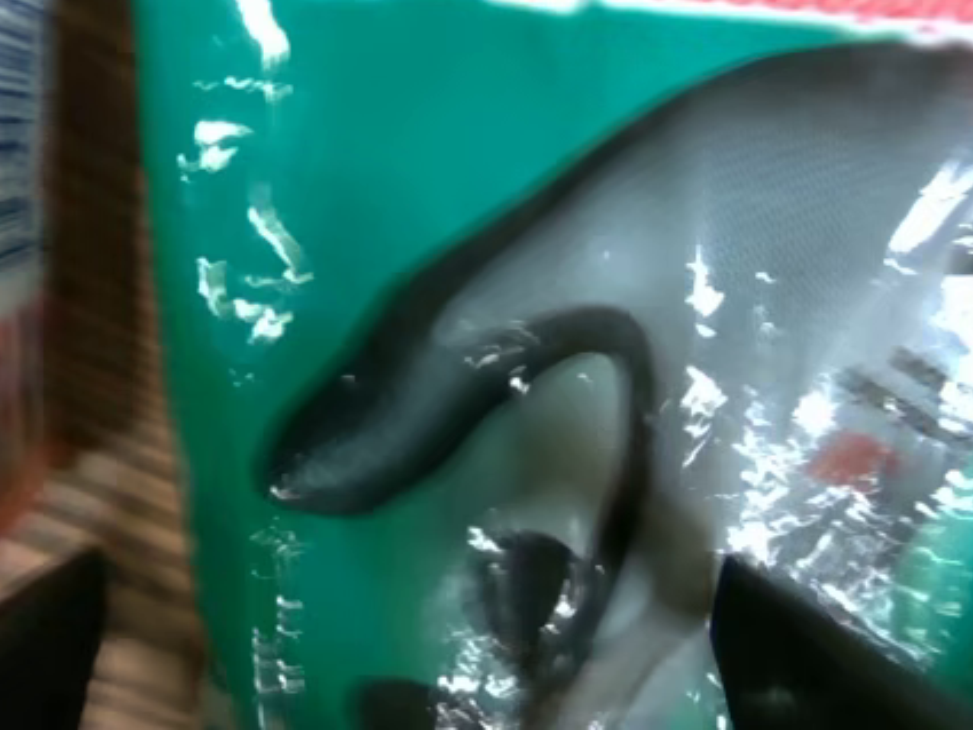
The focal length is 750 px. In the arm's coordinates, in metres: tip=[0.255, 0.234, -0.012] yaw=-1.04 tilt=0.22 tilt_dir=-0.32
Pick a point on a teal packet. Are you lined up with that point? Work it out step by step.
Teal packet: pixel (646, 188)
Where the gripper would land: (401, 588)
Gap right in the picture ~ 0.029 m
Gap up in the picture ~ 0.050 m
Picture right, in the arm's axes = (cos(yaw), sin(yaw)) = (cos(-1.04), sin(-1.04)) = (0.506, -0.862)
Picture up, in the arm's axes = (-sin(yaw), cos(yaw)) = (0.862, 0.506)
Move = gap right * picture right + gap up * picture up = 0.029 * (0.506, -0.862) + 0.050 * (0.862, 0.506) = (0.058, 0.000) m
Target = tip + move = (0.255, 0.234) + (0.058, 0.000) = (0.313, 0.234) m
Length of the move = sqrt(0.058**2 + 0.000**2) = 0.058 m
Lined up (within 0.02 m)? 0.058 >= 0.02, so no
